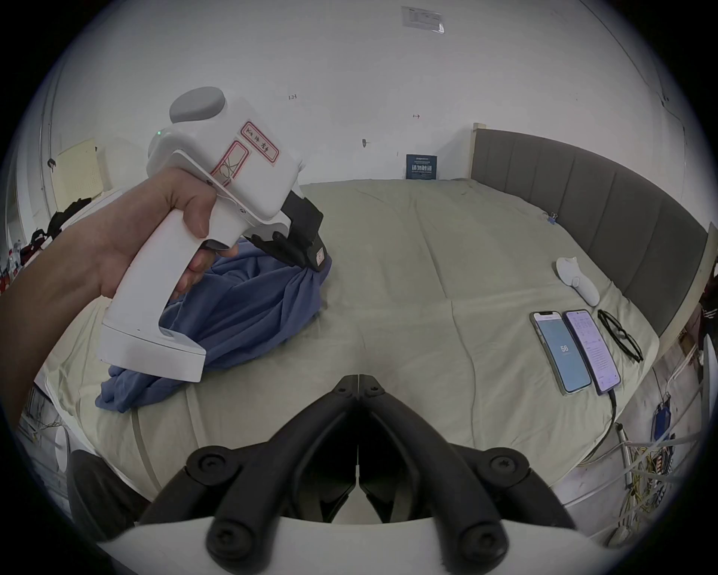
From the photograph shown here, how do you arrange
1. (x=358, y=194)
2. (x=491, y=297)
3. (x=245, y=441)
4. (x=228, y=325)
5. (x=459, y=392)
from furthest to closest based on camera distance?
(x=358, y=194)
(x=491, y=297)
(x=228, y=325)
(x=459, y=392)
(x=245, y=441)

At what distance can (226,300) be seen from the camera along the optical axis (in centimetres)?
24.5

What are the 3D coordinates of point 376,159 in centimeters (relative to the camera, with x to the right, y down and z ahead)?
(8.9, -66.5, 97.5)

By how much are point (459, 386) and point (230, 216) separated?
0.869 feet

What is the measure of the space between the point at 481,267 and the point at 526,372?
211mm

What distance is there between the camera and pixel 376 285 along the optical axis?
1.080 ft

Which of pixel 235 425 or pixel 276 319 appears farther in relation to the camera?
pixel 276 319

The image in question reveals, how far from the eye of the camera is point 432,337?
0.25 metres

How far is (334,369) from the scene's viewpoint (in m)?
0.23

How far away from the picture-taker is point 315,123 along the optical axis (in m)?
0.83

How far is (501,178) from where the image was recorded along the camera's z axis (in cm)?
70.1

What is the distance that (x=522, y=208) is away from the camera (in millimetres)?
550

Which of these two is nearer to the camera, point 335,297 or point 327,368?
point 327,368

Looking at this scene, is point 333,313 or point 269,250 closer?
point 269,250

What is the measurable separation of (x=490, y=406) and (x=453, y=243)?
1.095 ft

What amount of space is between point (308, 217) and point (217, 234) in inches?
3.68

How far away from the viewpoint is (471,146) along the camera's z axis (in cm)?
87.9

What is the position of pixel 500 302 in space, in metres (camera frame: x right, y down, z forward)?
(0.223, 0.023, 0.289)

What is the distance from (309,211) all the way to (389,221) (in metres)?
0.35

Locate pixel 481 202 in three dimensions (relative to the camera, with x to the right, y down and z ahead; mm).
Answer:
(416, -289, 610)

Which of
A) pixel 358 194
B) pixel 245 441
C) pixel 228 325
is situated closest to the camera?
pixel 245 441

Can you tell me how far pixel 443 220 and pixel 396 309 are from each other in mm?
340

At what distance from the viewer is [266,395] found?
19.8 cm
